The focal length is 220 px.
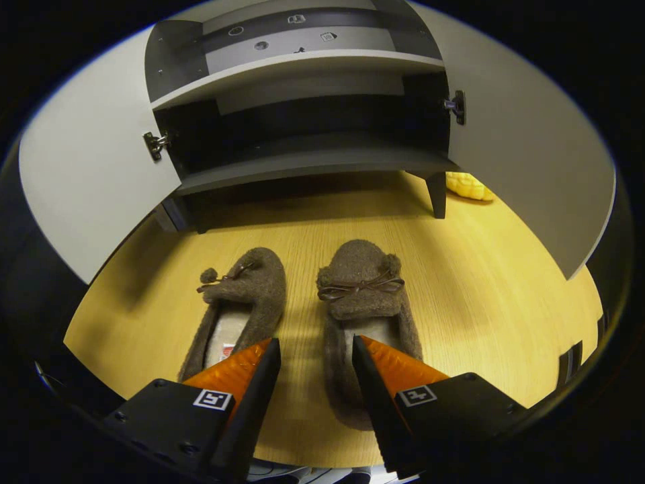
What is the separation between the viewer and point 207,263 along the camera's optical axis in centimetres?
30.7

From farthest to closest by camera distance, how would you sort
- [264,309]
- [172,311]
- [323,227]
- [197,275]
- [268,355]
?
[323,227]
[197,275]
[172,311]
[264,309]
[268,355]

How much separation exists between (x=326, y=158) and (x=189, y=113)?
1.043 feet

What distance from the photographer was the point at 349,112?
431 mm

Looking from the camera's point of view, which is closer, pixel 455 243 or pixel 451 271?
pixel 451 271

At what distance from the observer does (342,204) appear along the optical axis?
0.406m

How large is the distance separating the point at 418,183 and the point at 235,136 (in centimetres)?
48.6

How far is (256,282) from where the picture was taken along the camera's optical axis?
204 millimetres

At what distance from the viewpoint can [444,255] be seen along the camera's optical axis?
277 millimetres

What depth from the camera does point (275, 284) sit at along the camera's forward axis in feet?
0.713

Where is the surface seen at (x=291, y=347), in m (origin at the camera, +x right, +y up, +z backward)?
(-0.031, -0.125, -0.198)

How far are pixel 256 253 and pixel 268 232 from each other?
0.400 feet

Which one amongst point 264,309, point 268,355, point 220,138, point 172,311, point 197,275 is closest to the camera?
point 268,355

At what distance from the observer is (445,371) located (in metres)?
0.150

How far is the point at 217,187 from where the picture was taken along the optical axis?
11.11 inches

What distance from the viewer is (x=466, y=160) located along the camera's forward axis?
0.713 feet

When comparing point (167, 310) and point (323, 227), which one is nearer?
point (167, 310)

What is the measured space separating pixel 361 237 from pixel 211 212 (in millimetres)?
335

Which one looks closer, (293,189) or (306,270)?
(306,270)

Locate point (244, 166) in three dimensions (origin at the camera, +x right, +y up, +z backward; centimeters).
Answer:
(-12.2, 13.9, -30.6)

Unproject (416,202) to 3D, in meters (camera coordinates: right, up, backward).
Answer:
(0.188, 0.089, -0.392)

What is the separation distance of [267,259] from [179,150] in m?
0.293

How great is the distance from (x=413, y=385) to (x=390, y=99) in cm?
58.3
